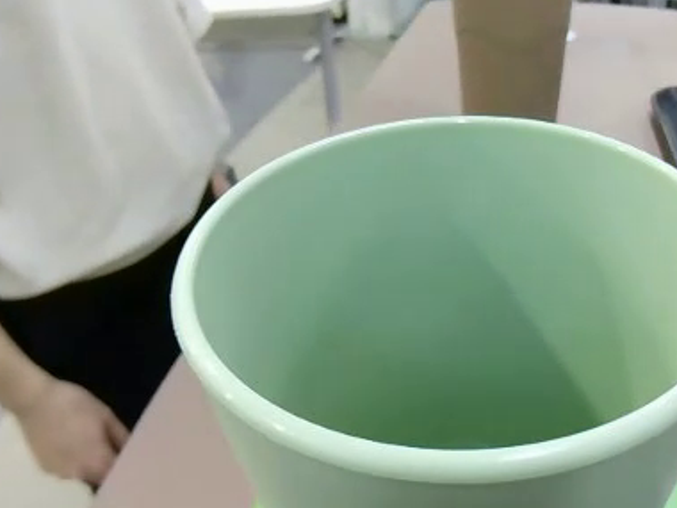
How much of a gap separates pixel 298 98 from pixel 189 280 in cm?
312.7

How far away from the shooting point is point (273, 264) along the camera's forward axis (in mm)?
111

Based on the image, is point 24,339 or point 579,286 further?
point 24,339

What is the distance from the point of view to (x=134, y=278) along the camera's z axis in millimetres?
565

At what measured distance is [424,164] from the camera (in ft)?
0.387

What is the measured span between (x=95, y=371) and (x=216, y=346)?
0.519 meters

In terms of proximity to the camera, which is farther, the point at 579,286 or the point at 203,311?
the point at 579,286

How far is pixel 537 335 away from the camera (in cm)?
12.8

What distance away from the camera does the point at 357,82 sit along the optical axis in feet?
10.499

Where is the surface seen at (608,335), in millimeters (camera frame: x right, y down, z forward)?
(51, 16, 115)

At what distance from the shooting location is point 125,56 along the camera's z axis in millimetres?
522

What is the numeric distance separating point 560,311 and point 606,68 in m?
0.634

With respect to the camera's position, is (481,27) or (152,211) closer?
(481,27)

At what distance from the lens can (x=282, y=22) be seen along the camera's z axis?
1.184 m

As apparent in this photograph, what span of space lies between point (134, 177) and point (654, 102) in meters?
0.468

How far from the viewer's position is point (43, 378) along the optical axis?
506 millimetres

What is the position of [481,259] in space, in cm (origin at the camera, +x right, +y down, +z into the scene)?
(2.8, 0.1, 12.4)

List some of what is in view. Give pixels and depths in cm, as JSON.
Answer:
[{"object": "green cup", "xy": [462, 378], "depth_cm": 14.0}]
